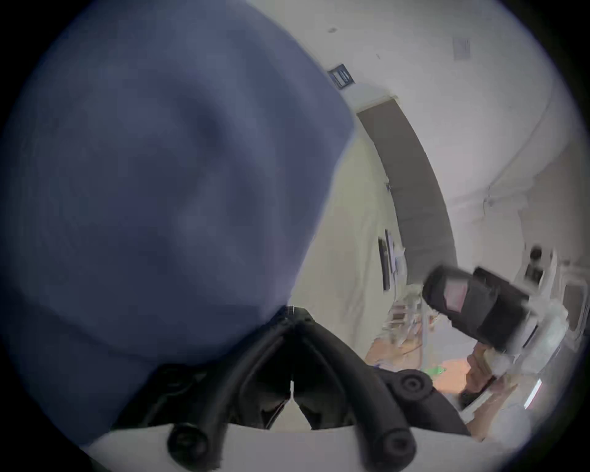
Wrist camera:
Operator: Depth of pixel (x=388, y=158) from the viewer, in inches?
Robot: 31.3 inches.
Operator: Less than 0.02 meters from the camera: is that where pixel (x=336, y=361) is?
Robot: No.
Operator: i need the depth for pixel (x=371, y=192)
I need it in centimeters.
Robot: 45.7 centimeters.
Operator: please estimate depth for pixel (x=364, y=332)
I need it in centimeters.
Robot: 26.2 centimeters.
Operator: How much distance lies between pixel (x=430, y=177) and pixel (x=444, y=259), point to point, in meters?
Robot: 0.402 meters.
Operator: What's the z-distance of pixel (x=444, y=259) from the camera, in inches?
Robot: 23.9 inches.
